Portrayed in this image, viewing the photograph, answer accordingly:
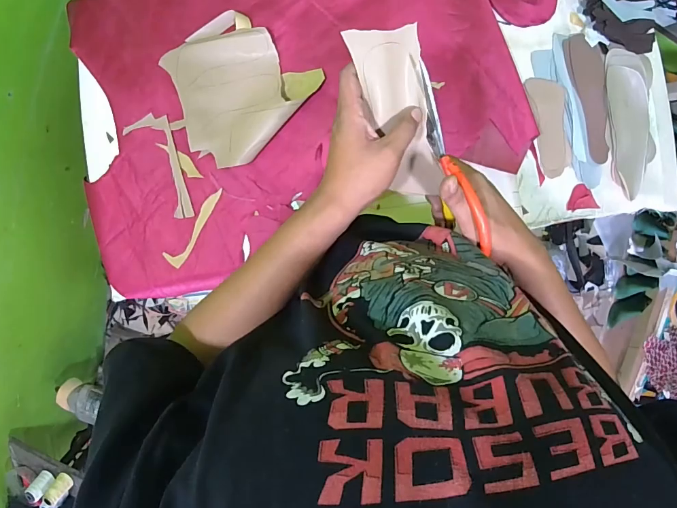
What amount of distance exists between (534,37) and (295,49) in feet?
1.435

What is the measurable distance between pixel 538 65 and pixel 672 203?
0.432 meters

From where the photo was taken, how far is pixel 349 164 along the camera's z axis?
372 mm

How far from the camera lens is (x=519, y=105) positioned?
614 millimetres

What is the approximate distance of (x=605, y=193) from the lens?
2.247 ft

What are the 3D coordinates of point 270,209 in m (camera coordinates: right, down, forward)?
(-0.115, -0.074, 0.696)

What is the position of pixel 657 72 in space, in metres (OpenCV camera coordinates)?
(0.666, -0.366, 0.621)

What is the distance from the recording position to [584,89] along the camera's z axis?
0.641 metres

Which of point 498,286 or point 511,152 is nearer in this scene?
point 498,286

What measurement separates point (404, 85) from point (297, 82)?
1.041 ft

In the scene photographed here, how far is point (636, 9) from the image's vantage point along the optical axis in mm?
558

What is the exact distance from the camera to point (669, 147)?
65.7 centimetres

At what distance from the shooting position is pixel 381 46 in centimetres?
36.0

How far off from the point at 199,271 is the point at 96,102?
1.216ft

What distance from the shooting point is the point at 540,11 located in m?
0.610

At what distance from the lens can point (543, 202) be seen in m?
0.694

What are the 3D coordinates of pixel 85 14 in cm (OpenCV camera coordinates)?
(-49.8, -45.3, 60.4)

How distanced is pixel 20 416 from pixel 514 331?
1305 millimetres

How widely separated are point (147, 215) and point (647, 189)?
968mm
